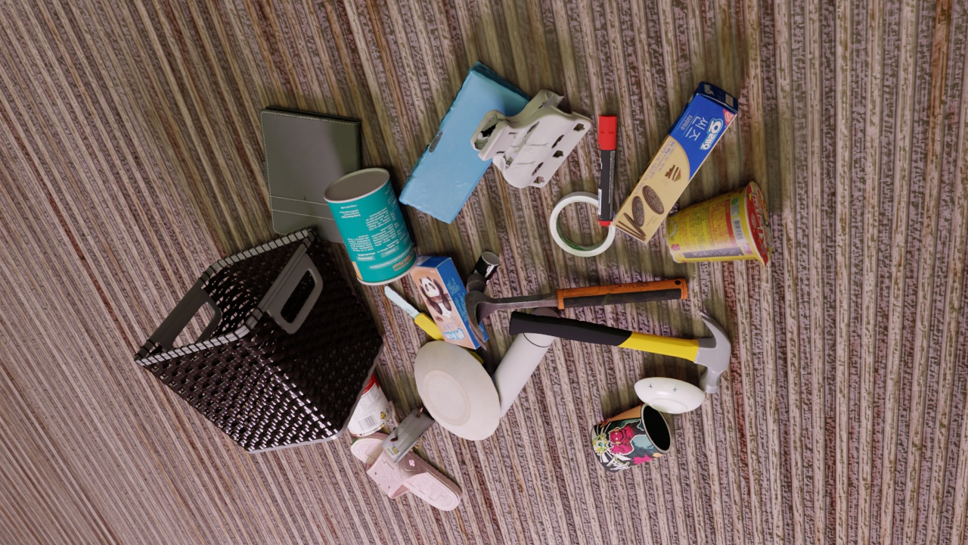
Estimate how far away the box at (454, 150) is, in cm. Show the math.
Edges: (501, 77), (419, 211)
True span across the line of sight: about 22.0 cm
Apparent span = sqrt((501 - 419)^2 + (211 - 77)^2) = 157 px
Focal length: about 690 px
Depth = focal length * true span / apparent span = 690 * 22.0 / 157 = 96.7 cm
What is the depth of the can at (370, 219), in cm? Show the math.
Edges: (353, 171), (392, 282)
True span across the line of sight: about 17.4 cm
Apparent span = sqrt((392 - 353)^2 + (282 - 171)^2) = 118 px
Depth = focal length * true span / apparent span = 690 * 17.4 / 118 = 101.7 cm
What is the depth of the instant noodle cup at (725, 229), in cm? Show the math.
Edges: (665, 223), (769, 223)
True span across the line of sight: about 13.3 cm
Apparent span = 769 - 665 = 104 px
Depth = focal length * true span / apparent span = 690 * 13.3 / 104 = 88.2 cm
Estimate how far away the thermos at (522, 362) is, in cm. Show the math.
Edges: (552, 308), (500, 416)
True span across the line of sight: about 19.3 cm
Apparent span = sqrt((552 - 500)^2 + (416 - 308)^2) = 120 px
Depth = focal length * true span / apparent span = 690 * 19.3 / 120 = 111.0 cm
